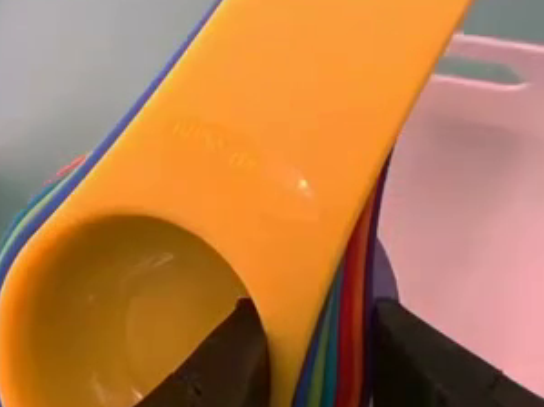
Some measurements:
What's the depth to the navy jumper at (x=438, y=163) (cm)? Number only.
not in view

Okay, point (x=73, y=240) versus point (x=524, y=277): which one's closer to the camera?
point (x=73, y=240)

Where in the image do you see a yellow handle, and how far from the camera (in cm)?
(x=352, y=37), 9.1 centimeters

